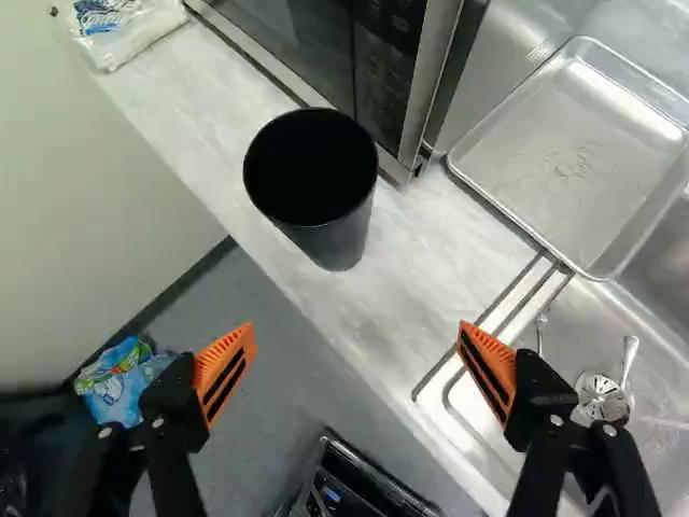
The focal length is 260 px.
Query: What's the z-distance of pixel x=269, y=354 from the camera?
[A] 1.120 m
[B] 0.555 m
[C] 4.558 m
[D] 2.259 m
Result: [A]
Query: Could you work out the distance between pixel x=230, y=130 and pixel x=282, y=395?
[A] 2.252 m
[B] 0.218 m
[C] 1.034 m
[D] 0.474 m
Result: [C]
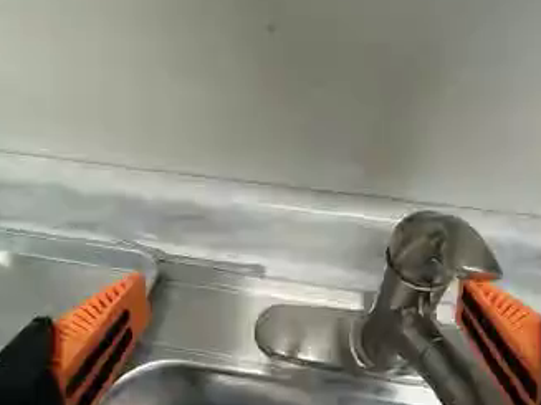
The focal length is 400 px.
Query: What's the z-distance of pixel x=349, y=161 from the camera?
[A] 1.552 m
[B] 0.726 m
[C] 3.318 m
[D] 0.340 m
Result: [D]
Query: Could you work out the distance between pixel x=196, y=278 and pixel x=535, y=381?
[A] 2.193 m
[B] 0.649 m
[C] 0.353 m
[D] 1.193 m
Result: [C]
